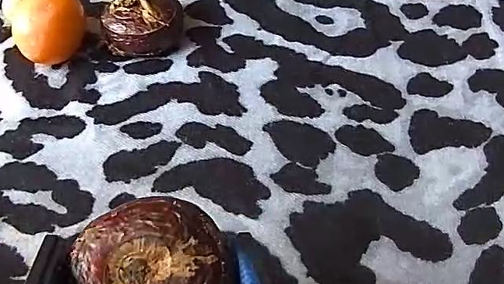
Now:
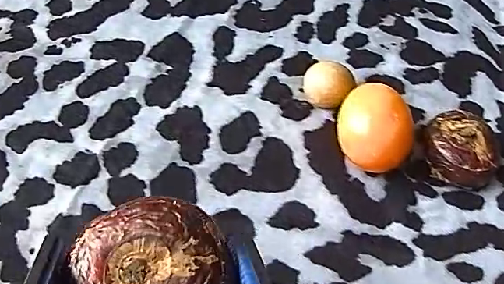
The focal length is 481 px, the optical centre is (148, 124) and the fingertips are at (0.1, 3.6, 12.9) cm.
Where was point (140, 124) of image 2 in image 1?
out of view
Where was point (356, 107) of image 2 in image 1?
[20, 11]
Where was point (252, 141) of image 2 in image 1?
out of view
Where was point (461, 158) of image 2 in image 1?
[127, 27]
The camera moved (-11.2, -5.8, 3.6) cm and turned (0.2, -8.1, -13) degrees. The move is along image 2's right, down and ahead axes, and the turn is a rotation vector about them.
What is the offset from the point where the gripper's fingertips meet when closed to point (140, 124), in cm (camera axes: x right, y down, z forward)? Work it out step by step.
In image 1: out of view, so can't triangulate
Depth ≈ 25.7 cm
Right of the camera = (x - centre x) × depth / focal length = (140 - 148) × 25.7 / 481 = -0.4 cm
Down from the camera = (y - centre y) × depth / focal length = (124 - 124) × 25.7 / 481 = 0.0 cm
From the fingertips = (right, down, depth) - fingertips = (-0.4, 0.0, 25.7) - (0.1, 3.6, 12.9) = (-0.5, -3.6, 12.8) cm
If I closed now, would that point be between the fingertips? no
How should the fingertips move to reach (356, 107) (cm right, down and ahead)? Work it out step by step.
In image 1: (20, 11)
Lens distortion: too large to triangulate
Depth ≈ 20.5 cm
Right of the camera ≈ 9.5 cm
Down from the camera ≈ -0.8 cm
From the fingertips = (right, down, depth) - fingertips = (9.5, -0.8, 20.5) - (0.1, 3.6, 12.9) = (9.4, -4.4, 7.6) cm
If I closed now, would that point be between the fingertips? no
